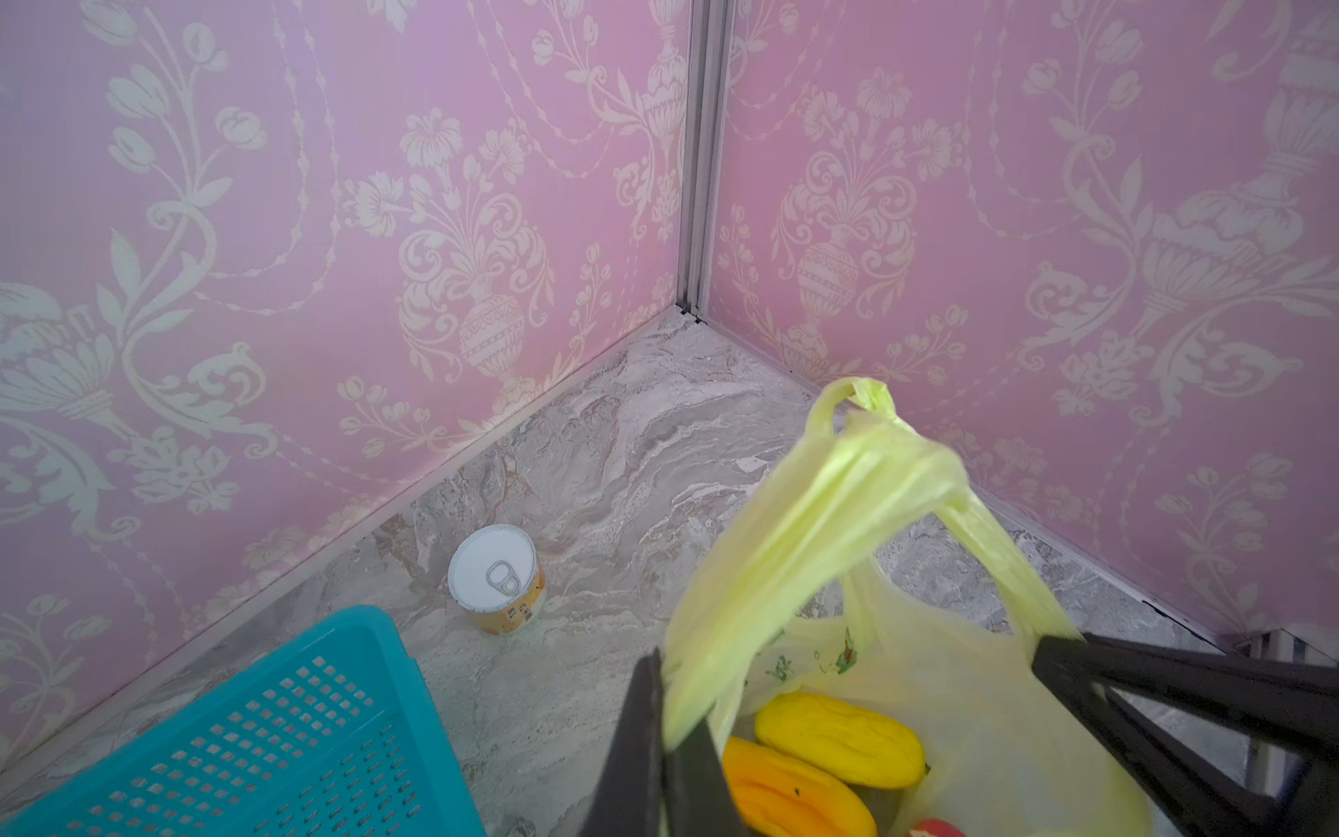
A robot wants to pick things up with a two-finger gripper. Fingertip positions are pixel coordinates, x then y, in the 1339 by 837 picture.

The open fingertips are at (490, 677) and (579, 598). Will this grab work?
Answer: No

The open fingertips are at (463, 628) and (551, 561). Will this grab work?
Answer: Yes

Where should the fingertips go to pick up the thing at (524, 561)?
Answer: [[456, 616], [544, 549]]

